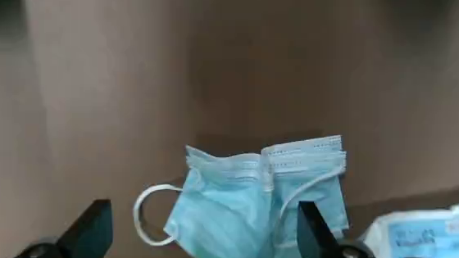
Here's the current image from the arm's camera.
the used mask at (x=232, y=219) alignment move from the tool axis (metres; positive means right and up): [+0.013, -0.044]
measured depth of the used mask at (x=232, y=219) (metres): 0.233
